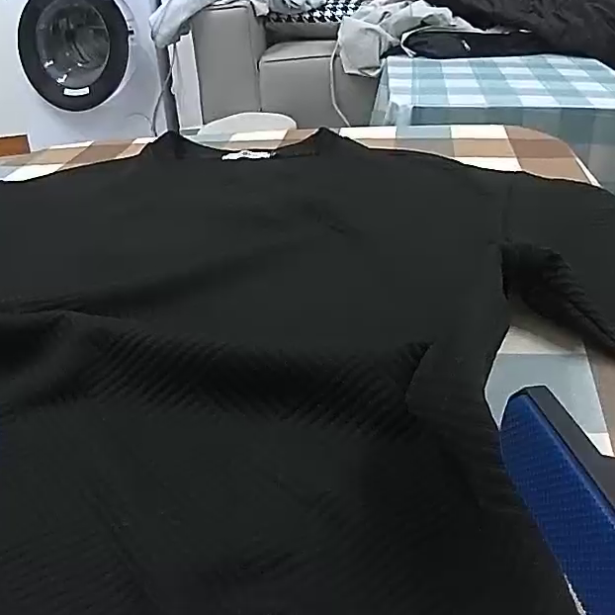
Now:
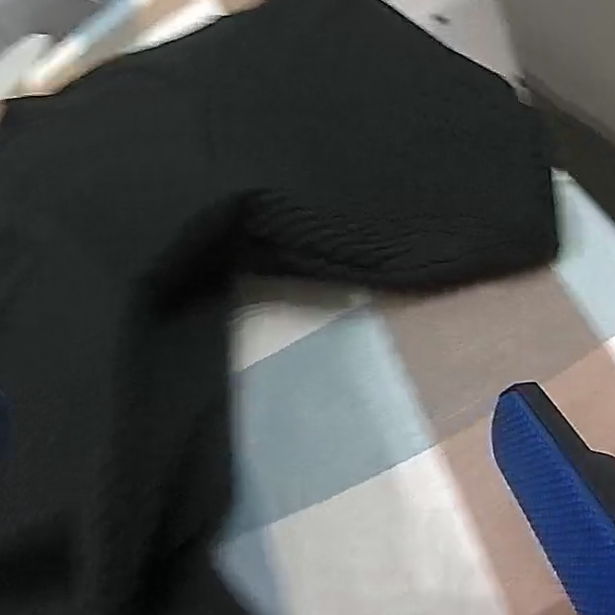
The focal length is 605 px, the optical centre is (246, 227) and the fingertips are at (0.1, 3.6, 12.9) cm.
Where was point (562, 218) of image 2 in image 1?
out of view
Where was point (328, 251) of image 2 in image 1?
[590, 312]
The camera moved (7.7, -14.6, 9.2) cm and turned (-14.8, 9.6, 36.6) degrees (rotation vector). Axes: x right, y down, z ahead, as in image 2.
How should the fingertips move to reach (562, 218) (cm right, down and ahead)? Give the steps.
Same point in image 1: out of view, so can't triangulate
Depth by eye ≈ 20.1 cm
Right of the camera ≈ 11.6 cm
Down from the camera ≈ -0.4 cm
Offset = (right, down, depth) - fingertips = (11.6, -0.4, 20.1) - (0.1, 3.6, 12.9) = (11.5, -4.0, 7.2) cm
Between the fingers? no
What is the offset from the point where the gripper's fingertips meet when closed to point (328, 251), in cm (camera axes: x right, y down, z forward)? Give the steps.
Same point in image 1: (590, 312)
Lens distortion: noticeable, but triangulation still works here
Without the rotation = (590, 312) rotated by (14.8, -9.6, -36.6) degrees = (419, -19)
Parallax in y = -19 - 251 = -270 px
Pixels from centre = -19 - 227 = -246 px
Depth = (focal length × move down - pixels from centre × move ahead) / parallax = (605 × (-14.6) - (-246) × 9.2) / (-270) = (-8833 - (-2263.2)) / (-270) = -6569.8 / (-270) = 24.3 cm
Right of the camera = (x - centre x) × depth / focal length = (328 - 246) × 24.3 / 605 = 3.3 cm
Down from the camera = (y - centre y) × depth / focal length = (251 - 227) × 24.3 / 605 = 1.0 cm
Offset = (right, down, depth) - fingertips = (3.3, 1.0, 24.3) - (0.1, 3.6, 12.9) = (3.2, -2.6, 11.4) cm
Between the fingers? no
